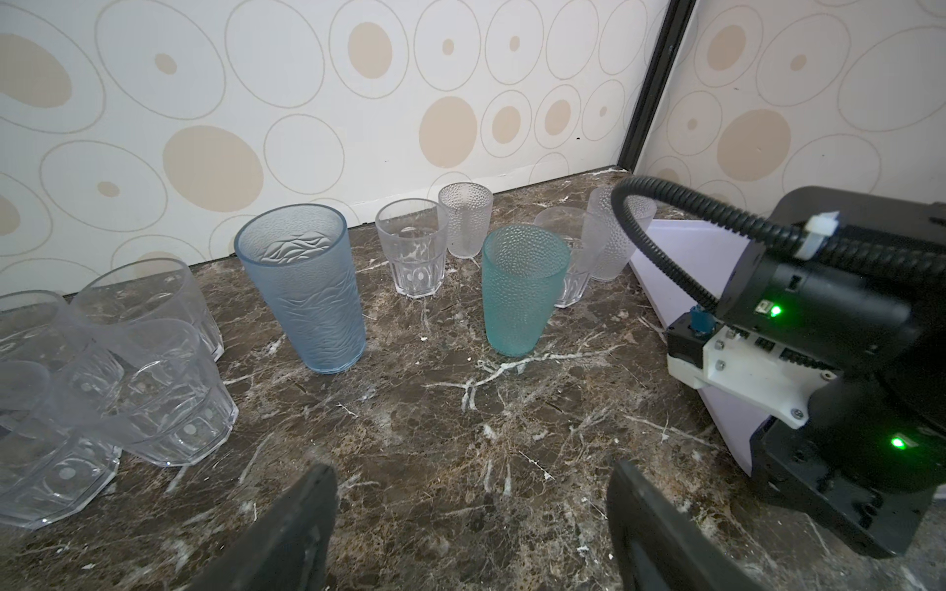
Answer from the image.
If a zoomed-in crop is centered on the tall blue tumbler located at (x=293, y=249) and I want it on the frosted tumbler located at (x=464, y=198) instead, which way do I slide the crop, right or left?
right
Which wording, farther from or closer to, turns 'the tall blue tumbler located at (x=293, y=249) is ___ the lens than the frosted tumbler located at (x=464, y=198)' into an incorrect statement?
farther from
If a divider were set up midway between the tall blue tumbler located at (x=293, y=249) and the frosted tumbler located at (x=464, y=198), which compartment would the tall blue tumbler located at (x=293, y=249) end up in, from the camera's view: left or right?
left
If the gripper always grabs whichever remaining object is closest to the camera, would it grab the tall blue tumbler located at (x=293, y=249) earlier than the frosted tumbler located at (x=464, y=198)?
yes
